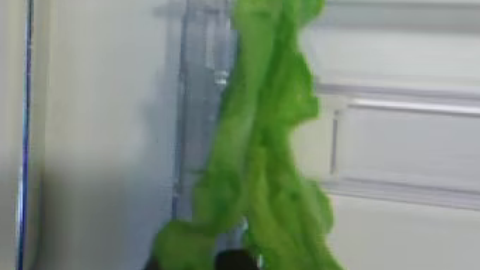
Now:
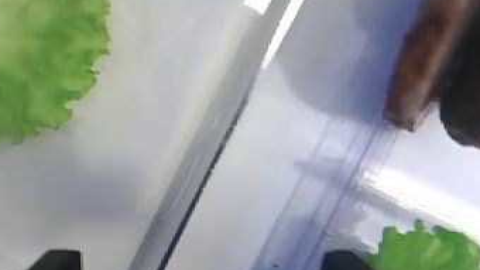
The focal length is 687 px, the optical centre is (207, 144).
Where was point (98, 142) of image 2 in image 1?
out of view
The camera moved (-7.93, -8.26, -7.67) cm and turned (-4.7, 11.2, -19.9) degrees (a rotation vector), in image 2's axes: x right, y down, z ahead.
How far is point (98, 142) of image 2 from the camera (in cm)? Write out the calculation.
In image 1: out of view, so can't triangulate
Estimated depth ≈ 30.2 cm
